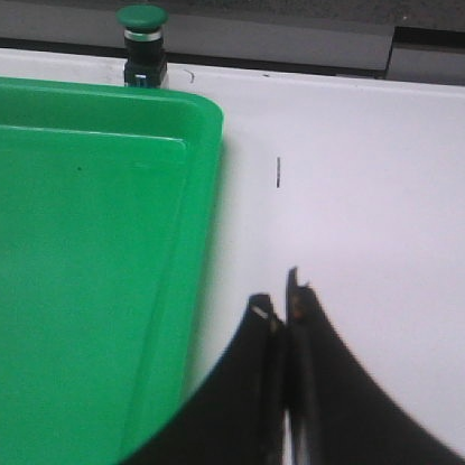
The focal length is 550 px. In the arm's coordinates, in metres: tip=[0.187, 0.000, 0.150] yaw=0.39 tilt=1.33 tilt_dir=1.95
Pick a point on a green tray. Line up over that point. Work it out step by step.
Green tray: at (212, 141)
Spot straight below the gripper: below the picture
Gap right in the picture ≈ -0.041 m
Gap up in the picture ≈ 0.242 m
Picture right, in the arm's axes = (cos(yaw), sin(yaw)) = (cos(0.39), sin(0.39)) = (0.925, 0.380)
Picture up, in the arm's axes = (-sin(yaw), cos(yaw)) = (-0.380, 0.925)
Move = gap right × picture right + gap up × picture up = -0.041 × (0.925, 0.380) + 0.242 × (-0.380, 0.925) = (-0.130, 0.208) m
Target = tip + move = (0.187, 0.000) + (-0.130, 0.208) = (0.057, 0.208) m
Length of the move = √((-0.130)² + 0.208²) = 0.245 m
Lined up before the move (within 0.02 m)? 0.245 ≥ 0.02, so no
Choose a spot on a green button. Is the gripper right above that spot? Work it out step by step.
Green button: at (143, 43)
Spot straight below the gripper: below the picture
Gap right in the picture ≈ -0.098 m
Gap up in the picture ≈ 0.324 m
Picture right, in the arm's axes = (cos(yaw), sin(yaw)) = (cos(0.39), sin(0.39)) = (0.925, 0.380)
Picture up, in the arm's axes = (-sin(yaw), cos(yaw)) = (-0.380, 0.925)
Move = gap right × picture right + gap up × picture up = -0.098 × (0.925, 0.380) + 0.324 × (-0.380, 0.925) = (-0.214, 0.262) m
Target = tip + move = (0.187, 0.000) + (-0.214, 0.262) = (-0.027, 0.262) m
Length of the move = √((-0.214)² + 0.262²) = 0.338 m
Lined up (within 0.02 m)? 0.338 ≥ 0.02, so no
